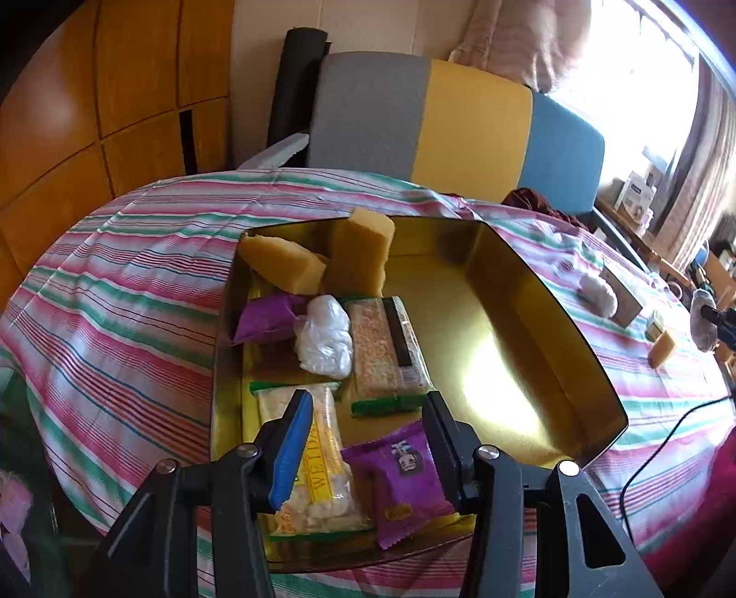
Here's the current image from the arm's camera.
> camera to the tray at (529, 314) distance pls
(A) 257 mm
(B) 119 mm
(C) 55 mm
A
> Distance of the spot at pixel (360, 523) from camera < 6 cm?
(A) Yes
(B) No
B
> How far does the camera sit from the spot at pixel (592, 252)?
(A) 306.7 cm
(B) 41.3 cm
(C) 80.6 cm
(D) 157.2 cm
B
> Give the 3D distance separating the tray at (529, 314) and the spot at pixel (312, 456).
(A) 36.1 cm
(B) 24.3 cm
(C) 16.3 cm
B
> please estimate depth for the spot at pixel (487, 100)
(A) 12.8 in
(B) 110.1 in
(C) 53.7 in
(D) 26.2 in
D
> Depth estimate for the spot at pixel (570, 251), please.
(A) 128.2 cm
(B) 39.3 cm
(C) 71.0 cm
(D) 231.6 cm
B
